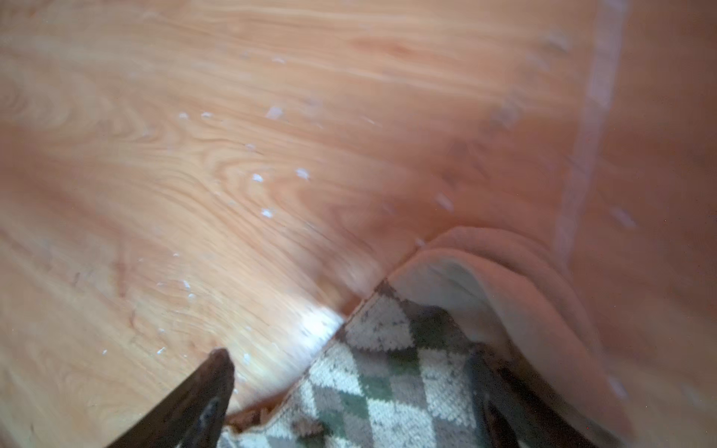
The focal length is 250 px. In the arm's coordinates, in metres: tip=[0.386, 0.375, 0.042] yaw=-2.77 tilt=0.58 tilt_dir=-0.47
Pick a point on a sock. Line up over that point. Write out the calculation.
Sock: at (387, 407)
Where the gripper would land: (361, 341)
Gap right in the image: about 0.011 m
Gap up in the image: about -0.026 m
Image right, in the arm's axes = (cos(yaw), sin(yaw)) = (cos(-2.77), sin(-2.77)) = (-0.932, -0.363)
Image up, in the arm's axes = (-sin(yaw), cos(yaw)) = (0.363, -0.932)
Move = gap right * image right + gap up * image up = 0.011 * (-0.932, -0.363) + (-0.026) * (0.363, -0.932) = (-0.020, 0.020) m
New position = tip + move = (0.386, 0.375) + (-0.020, 0.020) = (0.366, 0.395) m
Length of the move = sqrt((-0.020)^2 + 0.020^2) = 0.028 m
Lined up already (within 0.02 m)? 0.028 >= 0.02, so no
